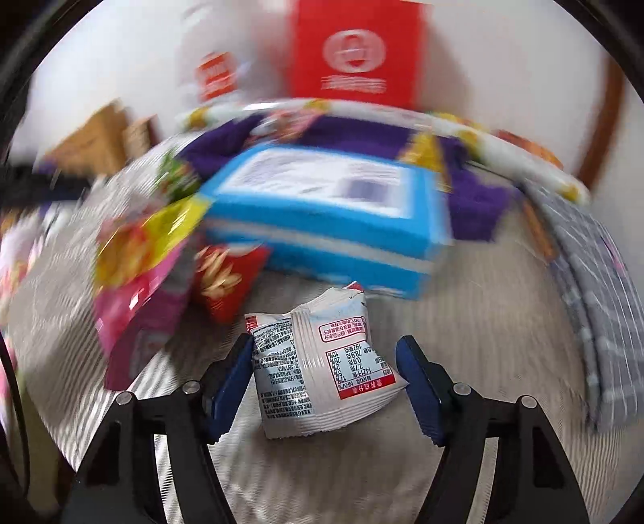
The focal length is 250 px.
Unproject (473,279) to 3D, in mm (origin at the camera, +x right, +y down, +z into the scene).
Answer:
(118, 4, 177)

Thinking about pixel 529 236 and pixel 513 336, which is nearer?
pixel 513 336

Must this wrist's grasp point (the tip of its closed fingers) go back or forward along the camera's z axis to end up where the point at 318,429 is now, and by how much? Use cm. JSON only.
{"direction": "back", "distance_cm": 3.9}

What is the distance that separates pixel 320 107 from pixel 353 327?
1.200 feet

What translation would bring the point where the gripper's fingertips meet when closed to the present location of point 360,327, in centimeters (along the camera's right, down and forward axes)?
(1.3, -1.3, -2.3)

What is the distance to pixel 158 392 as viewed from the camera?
0.365 ft

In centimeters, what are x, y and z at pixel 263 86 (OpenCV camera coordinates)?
(-12.2, -35.4, 35.9)

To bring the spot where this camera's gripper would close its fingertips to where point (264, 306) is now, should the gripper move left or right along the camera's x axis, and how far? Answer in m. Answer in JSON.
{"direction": "left", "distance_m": 0.042}

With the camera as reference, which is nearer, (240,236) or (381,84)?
(240,236)

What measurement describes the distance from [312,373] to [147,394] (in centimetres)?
11.0

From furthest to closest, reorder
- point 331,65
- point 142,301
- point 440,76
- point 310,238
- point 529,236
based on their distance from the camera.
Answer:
point 440,76 > point 331,65 > point 529,236 > point 310,238 > point 142,301

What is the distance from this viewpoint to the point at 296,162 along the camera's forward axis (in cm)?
16.2

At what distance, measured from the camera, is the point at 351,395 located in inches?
3.64

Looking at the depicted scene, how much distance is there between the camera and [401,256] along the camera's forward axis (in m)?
0.133

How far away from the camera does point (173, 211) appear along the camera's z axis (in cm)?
10.3

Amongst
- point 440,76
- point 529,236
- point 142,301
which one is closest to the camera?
point 142,301

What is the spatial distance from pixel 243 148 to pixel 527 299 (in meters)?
0.391

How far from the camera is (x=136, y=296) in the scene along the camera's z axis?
0.095 metres

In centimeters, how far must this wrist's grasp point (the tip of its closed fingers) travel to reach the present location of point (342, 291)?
2.8

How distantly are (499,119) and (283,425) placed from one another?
0.628 meters

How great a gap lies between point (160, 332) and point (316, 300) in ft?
0.282

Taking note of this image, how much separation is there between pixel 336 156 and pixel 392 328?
5.02 inches

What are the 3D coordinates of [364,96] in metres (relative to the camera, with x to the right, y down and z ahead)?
(0.064, -0.307, 0.346)

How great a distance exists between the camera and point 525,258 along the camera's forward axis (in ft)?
0.652

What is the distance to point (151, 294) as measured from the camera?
0.095 meters

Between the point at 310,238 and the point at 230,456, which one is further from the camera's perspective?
the point at 310,238

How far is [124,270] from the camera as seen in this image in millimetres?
99
